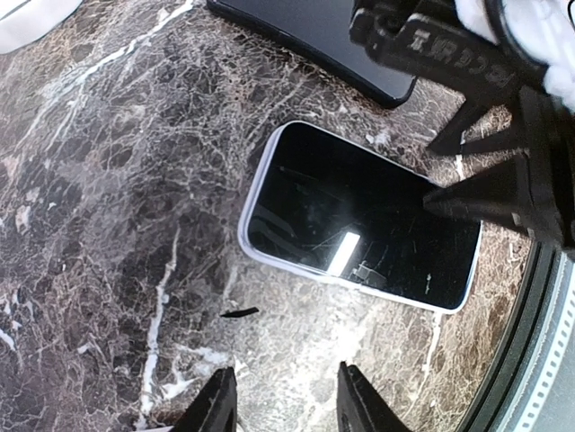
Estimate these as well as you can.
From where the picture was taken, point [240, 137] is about 16.6 centimeters away.
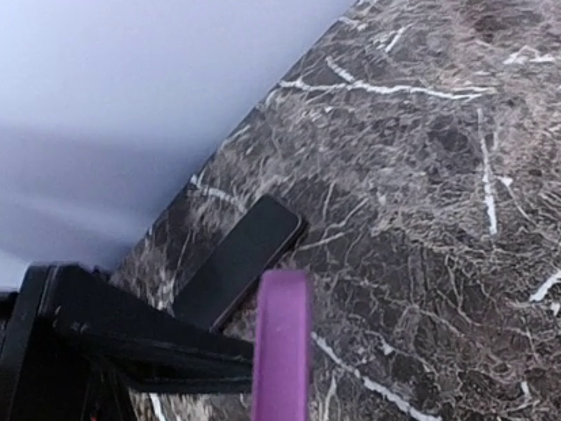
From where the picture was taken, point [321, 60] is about 53.3 centimeters away.
